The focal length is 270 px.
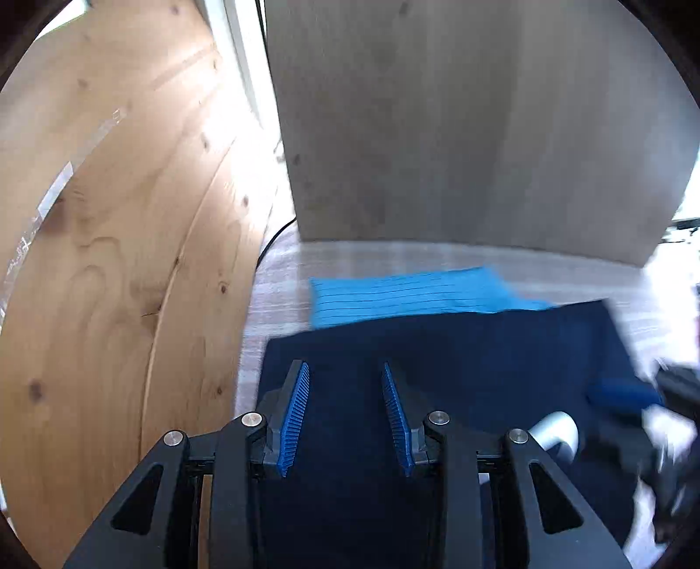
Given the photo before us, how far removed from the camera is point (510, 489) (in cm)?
4.6

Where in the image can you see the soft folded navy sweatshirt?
(460,350)

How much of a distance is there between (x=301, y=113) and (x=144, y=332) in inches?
7.44

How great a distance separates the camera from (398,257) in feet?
0.81

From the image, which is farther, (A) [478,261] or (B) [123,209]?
(A) [478,261]

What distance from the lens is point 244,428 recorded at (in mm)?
70

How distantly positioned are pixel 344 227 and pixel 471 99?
0.560ft

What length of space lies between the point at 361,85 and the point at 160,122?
0.14 meters

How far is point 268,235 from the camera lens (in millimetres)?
269

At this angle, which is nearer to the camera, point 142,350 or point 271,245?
point 142,350

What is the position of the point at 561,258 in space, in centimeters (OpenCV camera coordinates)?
(24.6, -4.1, 23.6)

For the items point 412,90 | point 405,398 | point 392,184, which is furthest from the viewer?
point 392,184

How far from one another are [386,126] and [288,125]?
0.258ft

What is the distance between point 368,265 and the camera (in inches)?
9.63

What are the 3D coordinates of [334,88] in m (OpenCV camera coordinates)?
(-0.009, -0.151, 0.156)

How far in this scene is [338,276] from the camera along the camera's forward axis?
0.24 metres

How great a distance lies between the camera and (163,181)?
5.02 inches

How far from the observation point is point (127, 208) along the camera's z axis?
104mm
